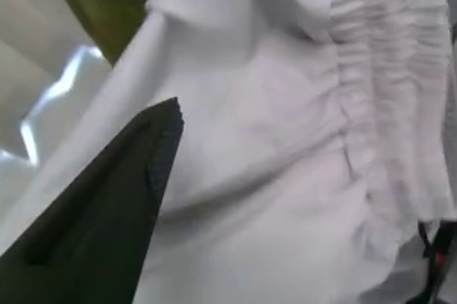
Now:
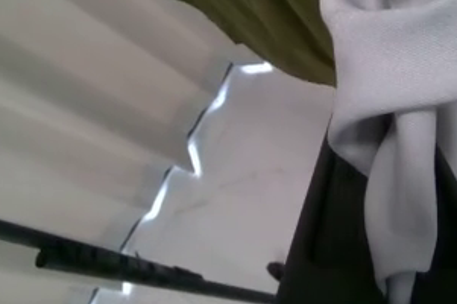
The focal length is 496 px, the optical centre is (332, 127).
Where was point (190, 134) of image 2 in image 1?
[24, 117]
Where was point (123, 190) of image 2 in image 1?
out of view
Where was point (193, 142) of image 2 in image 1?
[28, 125]
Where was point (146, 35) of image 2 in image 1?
out of view
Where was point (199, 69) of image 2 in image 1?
[40, 47]
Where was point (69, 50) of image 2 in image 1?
out of view
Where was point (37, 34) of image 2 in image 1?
out of view
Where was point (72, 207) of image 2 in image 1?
out of view
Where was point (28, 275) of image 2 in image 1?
out of view
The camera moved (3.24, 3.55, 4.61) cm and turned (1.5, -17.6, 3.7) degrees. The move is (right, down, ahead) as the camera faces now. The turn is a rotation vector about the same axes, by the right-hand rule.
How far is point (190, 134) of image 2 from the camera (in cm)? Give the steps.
In image 1: (24, 117)
Lens distortion: too large to triangulate
Estimated depth: about 163.2 cm
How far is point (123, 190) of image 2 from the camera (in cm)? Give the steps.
In image 1: out of view, so can't triangulate
Estimated depth: about 150.1 cm
